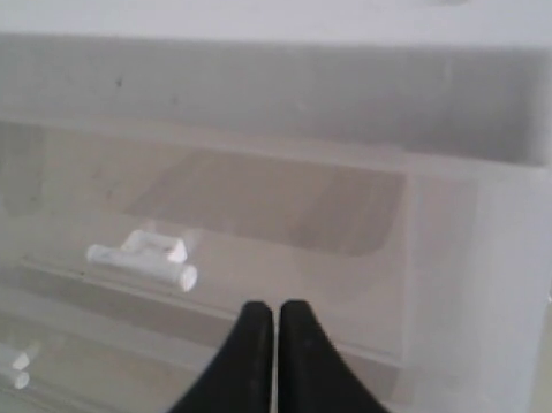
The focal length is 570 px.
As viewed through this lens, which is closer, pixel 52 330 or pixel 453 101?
pixel 453 101

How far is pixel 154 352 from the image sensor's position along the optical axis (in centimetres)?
17.4

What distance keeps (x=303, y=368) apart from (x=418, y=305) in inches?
1.68

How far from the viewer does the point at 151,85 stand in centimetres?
10.5

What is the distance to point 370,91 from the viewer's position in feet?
0.284

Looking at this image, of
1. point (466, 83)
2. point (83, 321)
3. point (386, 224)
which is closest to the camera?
point (466, 83)

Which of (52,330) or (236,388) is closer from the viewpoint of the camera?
(236,388)

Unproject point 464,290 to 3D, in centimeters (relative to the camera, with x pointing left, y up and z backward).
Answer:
(-3.7, -1.7, -11.3)

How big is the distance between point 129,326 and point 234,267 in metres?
0.050

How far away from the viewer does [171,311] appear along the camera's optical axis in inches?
6.28

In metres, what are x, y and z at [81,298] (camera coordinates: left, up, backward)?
(0.058, -0.027, -0.172)

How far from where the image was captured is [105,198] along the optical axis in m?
0.140

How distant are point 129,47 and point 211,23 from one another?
0.015 m

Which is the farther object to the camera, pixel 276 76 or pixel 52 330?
pixel 52 330

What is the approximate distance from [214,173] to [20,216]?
72 mm

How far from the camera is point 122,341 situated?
0.175m

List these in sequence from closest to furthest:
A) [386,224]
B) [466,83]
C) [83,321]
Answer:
[466,83] → [386,224] → [83,321]

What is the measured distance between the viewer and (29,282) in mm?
180

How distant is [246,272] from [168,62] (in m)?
0.058

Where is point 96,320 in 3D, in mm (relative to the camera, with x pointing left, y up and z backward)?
(54, -34, -174)

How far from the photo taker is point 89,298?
17.0 centimetres

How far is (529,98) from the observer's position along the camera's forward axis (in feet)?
0.253

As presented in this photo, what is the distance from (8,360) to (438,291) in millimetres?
161
